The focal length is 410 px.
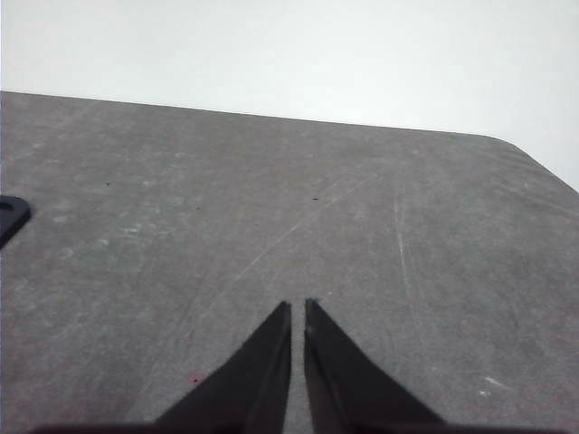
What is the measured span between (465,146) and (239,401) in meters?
0.71

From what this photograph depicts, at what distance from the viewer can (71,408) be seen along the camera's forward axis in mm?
225

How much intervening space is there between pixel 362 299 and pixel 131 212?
0.24 meters

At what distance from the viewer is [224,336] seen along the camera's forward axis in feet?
0.92

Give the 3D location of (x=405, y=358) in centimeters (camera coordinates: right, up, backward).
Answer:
(7.4, -9.8, -28.2)

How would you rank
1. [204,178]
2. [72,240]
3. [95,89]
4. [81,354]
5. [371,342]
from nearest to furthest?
[81,354]
[371,342]
[72,240]
[204,178]
[95,89]

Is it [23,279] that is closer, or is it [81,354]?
[81,354]

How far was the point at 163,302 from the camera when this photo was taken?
0.30 metres

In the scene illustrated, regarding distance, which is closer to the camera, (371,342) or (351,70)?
(371,342)

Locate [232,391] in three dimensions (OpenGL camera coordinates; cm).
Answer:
(-1.2, -3.3, -7.6)

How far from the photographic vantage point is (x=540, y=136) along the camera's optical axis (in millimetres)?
748

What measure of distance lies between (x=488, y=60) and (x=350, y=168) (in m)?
0.33

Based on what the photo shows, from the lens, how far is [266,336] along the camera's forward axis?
10.0 cm

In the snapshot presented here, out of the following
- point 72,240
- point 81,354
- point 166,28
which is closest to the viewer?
point 81,354

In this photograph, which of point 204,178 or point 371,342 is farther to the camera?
point 204,178

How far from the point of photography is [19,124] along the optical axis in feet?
1.82

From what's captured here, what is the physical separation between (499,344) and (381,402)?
0.27 meters

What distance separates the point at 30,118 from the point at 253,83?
33.0 centimetres

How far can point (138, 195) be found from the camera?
429 mm

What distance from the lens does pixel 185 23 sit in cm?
62.8

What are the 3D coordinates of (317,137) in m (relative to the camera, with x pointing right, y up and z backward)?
(0.033, 0.124, -0.649)

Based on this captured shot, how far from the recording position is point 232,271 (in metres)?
0.34

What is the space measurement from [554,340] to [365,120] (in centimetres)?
49.0
